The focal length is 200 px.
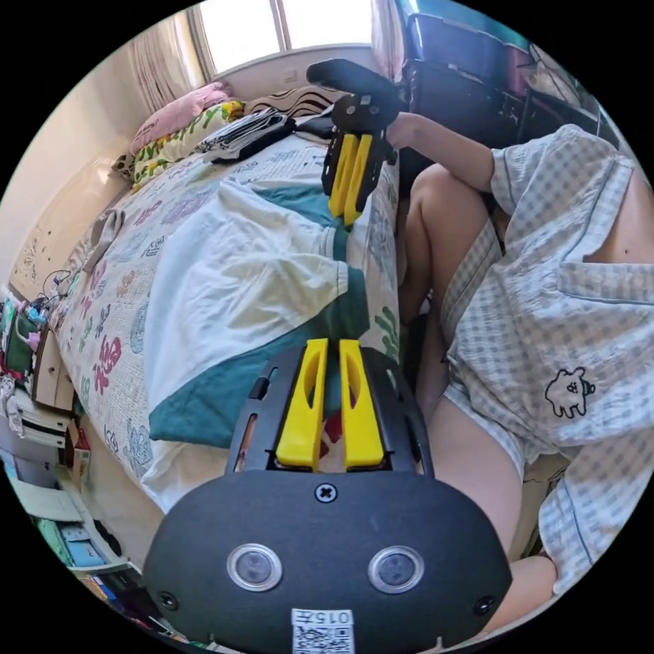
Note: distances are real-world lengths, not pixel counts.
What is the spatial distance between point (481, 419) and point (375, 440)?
322 millimetres

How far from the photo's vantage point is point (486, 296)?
292 millimetres

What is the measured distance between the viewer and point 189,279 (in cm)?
24.4

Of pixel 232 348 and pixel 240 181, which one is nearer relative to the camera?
pixel 232 348

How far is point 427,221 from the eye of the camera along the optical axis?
0.361 metres

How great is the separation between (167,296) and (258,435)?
0.933 ft

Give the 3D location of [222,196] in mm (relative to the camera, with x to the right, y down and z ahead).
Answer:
(-219, -274, 336)

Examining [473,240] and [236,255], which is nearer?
[236,255]

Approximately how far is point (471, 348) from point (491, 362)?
0.151 ft

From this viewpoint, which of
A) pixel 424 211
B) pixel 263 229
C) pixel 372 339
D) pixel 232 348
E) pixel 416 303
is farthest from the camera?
pixel 416 303

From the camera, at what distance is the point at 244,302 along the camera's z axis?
199 mm

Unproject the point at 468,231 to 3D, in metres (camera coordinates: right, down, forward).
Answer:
(0.280, -0.194, 0.315)

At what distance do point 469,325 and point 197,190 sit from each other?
707 mm

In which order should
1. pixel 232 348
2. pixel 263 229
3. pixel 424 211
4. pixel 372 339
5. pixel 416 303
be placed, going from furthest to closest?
pixel 416 303 > pixel 424 211 > pixel 263 229 > pixel 372 339 > pixel 232 348

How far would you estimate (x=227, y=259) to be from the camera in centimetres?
24.7

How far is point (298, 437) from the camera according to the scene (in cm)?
6.5

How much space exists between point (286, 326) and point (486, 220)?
1.437ft

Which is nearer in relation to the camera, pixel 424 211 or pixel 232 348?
pixel 232 348

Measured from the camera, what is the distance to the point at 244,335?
18.2 cm

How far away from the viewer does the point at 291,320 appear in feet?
0.594

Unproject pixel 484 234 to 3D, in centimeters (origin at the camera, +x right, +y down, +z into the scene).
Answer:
(31.4, -19.0, 30.3)

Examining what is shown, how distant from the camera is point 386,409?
7.4 centimetres

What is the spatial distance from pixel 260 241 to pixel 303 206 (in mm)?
91
